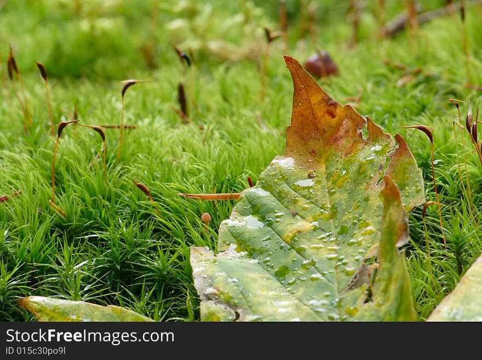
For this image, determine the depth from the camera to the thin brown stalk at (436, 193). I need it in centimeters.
18.1

